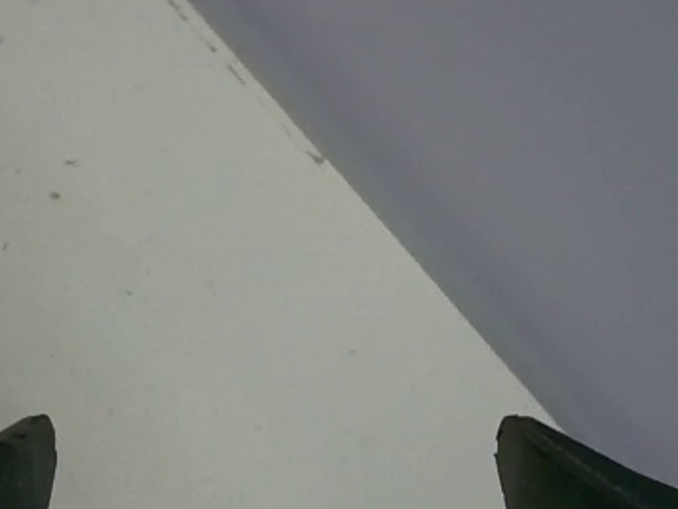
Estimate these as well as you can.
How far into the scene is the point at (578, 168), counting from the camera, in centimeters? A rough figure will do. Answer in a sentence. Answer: The range from the camera to the point at (578, 168) is 54 cm.
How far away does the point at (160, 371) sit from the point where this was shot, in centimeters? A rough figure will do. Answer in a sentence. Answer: In camera coordinates, the point at (160, 371) has a depth of 42 cm.
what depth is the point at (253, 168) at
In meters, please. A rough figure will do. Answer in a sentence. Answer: The range from the camera to the point at (253, 168) is 0.54 m.
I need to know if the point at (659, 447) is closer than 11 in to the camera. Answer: no
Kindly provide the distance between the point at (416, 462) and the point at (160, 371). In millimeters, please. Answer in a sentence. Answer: The distance separating the point at (416, 462) and the point at (160, 371) is roughly 193 mm.
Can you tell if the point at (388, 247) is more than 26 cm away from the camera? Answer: yes
